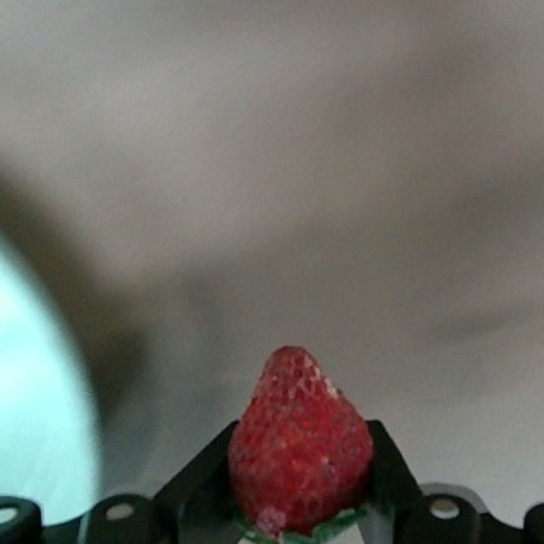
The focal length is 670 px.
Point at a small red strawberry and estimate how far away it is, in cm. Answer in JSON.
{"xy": [298, 443], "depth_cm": 12.1}
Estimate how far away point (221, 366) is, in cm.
18.9
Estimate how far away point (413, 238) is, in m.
0.175
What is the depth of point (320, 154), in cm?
16.5
